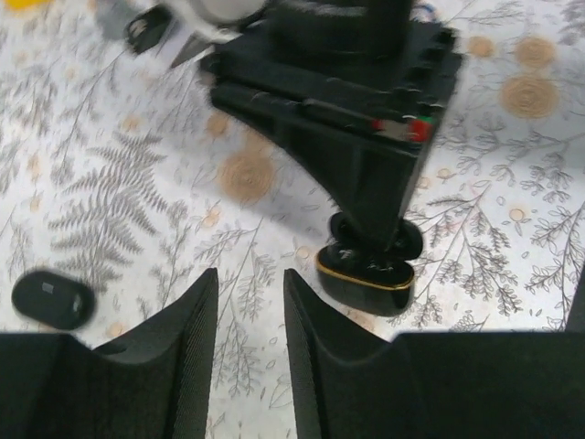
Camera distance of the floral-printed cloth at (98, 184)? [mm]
322 millimeters
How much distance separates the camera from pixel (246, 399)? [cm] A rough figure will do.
26 centimeters
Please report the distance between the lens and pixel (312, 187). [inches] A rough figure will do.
12 inches
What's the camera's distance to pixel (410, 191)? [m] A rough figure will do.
0.18 meters
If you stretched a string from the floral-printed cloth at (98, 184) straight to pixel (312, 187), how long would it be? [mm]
181 millimeters
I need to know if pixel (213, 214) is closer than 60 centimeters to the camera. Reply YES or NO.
YES
